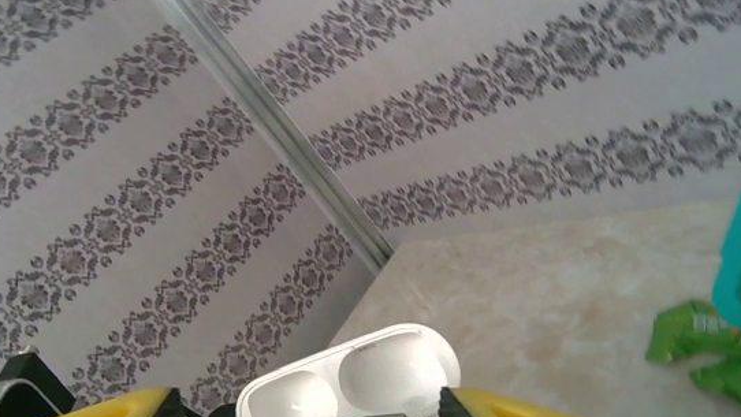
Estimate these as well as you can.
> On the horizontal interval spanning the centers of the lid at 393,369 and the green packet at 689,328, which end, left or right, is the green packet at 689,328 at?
right
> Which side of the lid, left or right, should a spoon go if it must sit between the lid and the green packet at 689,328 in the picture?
right
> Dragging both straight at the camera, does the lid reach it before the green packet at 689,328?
yes
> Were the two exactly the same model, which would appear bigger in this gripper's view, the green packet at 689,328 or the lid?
the lid
